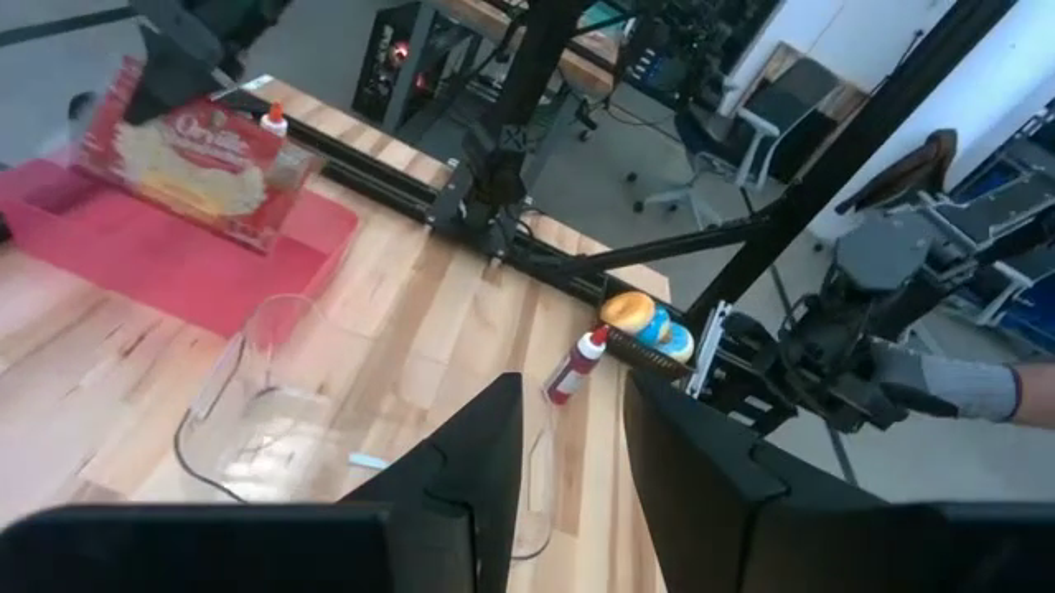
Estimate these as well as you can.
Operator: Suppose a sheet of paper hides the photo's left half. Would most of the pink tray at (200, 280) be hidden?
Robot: yes
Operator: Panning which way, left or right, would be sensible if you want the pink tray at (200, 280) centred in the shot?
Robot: left
